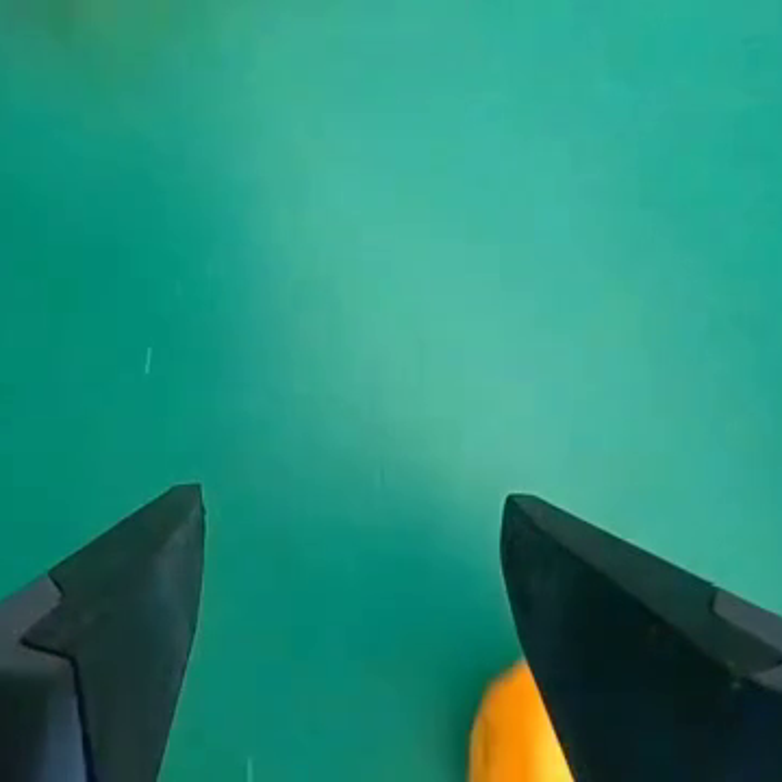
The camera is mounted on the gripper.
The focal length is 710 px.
The gripper needs to line up with the orange fruit near (520, 746); what side-to-side move does that take in cm?
=> 5.3 centimeters to the right.
If the hand keeps moving straight where it points, how far until the fingertips are level with the orange fruit near (520, 746) in cm?
=> About 5.4 centimeters.
